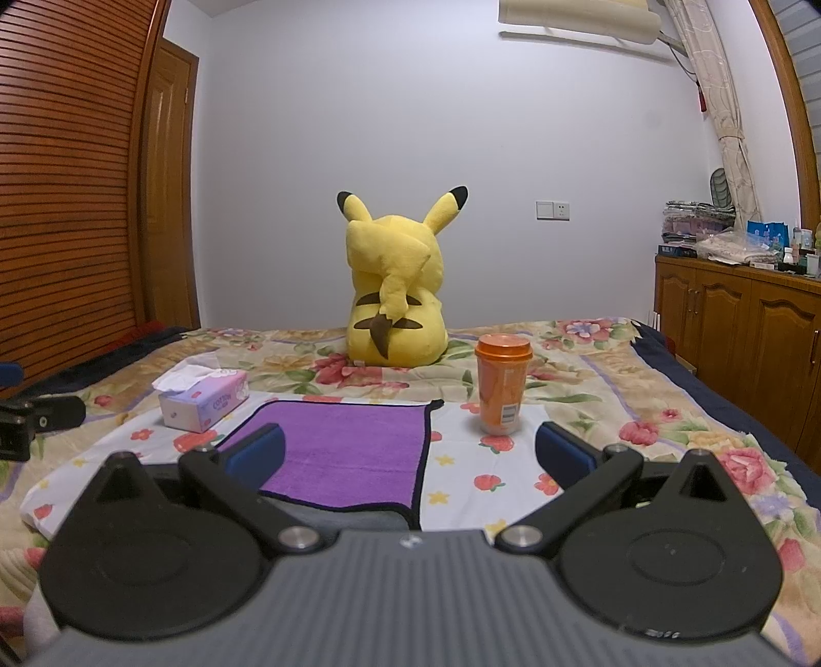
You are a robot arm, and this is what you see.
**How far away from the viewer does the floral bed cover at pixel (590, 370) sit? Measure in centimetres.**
Around 80.5cm.

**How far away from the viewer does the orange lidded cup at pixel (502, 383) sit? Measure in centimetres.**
Around 50.0cm.

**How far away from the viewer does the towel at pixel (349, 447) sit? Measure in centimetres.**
Around 49.3cm.

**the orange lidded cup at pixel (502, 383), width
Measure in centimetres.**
Around 6.6cm.

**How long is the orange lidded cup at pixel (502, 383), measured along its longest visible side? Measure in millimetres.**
Around 146mm.

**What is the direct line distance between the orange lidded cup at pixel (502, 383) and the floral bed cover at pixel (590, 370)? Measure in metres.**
Around 0.420m.

